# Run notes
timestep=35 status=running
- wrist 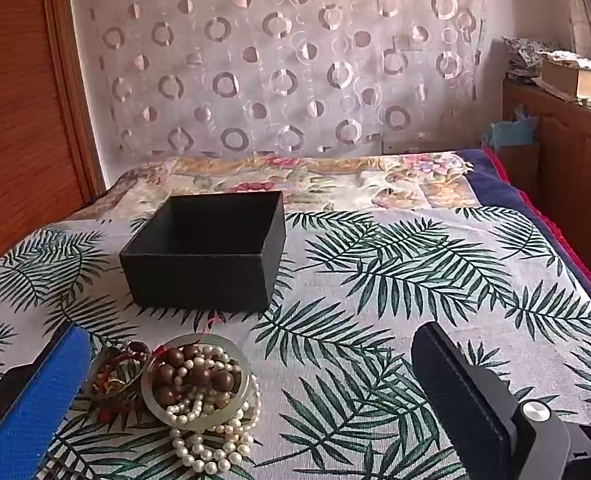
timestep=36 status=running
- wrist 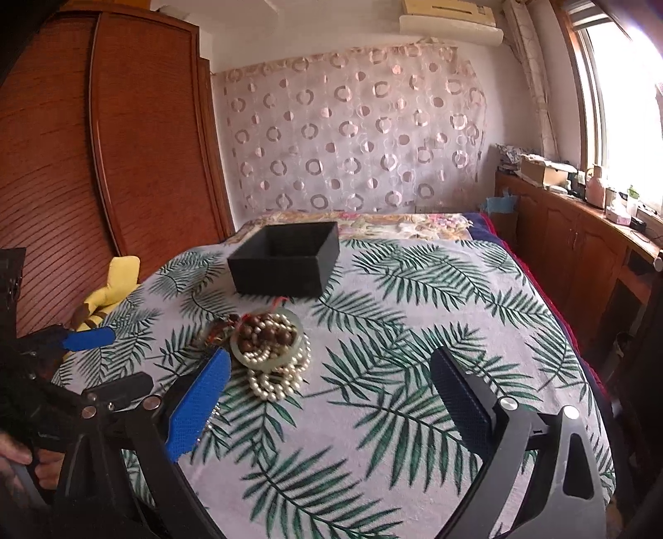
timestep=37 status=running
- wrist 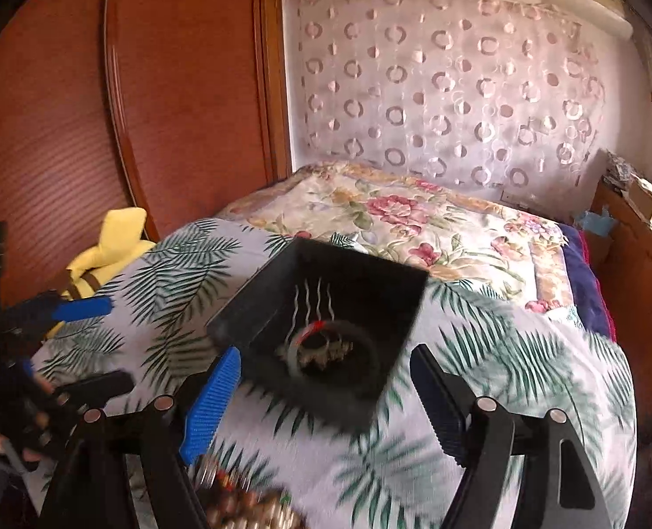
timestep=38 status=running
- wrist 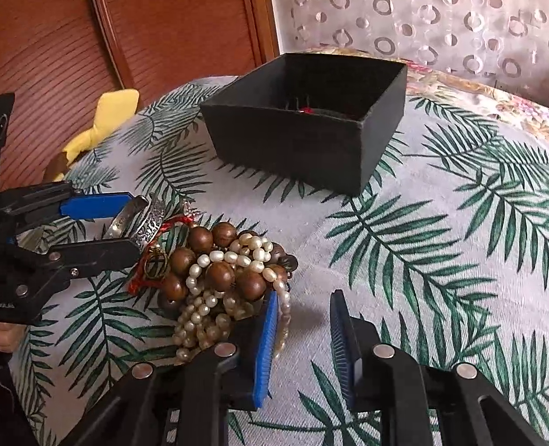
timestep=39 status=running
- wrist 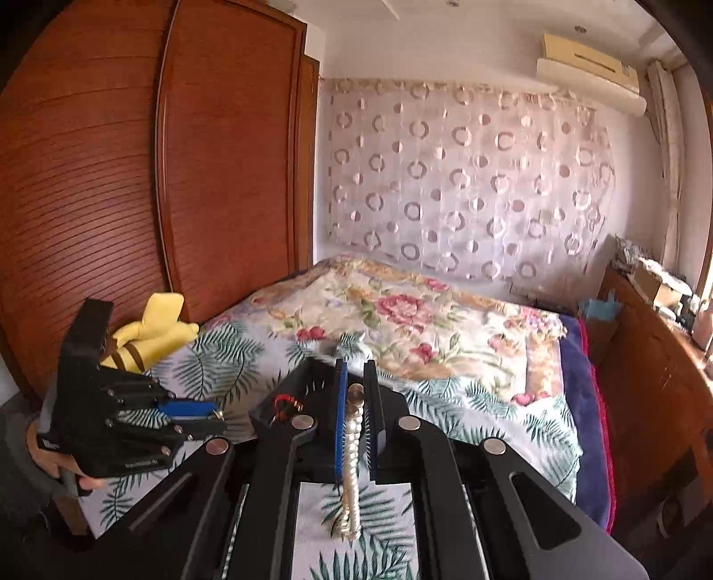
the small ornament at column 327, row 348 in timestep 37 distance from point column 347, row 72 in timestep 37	2072 mm.
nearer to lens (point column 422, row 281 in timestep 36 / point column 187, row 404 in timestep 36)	Point column 187, row 404 in timestep 36.
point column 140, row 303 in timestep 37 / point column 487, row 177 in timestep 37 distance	2033 mm.
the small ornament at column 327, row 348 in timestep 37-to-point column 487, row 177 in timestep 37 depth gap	1413 mm.
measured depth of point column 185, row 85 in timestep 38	425 mm.
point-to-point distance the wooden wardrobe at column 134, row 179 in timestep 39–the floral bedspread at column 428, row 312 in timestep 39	1267 mm.
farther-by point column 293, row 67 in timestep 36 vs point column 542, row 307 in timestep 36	1360 mm.
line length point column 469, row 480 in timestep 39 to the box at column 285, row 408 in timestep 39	315 mm.
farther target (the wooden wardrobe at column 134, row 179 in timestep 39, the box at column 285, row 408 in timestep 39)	The wooden wardrobe.
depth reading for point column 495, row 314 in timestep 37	237 mm.
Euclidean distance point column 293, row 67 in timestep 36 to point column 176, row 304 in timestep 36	2222 mm.
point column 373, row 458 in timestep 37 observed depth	145 mm.
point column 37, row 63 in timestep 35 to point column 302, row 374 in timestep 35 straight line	1345 mm.
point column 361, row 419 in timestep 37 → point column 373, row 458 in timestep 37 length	45 mm.
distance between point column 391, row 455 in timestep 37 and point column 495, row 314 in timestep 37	177 mm.
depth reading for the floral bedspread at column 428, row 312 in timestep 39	1175 mm.
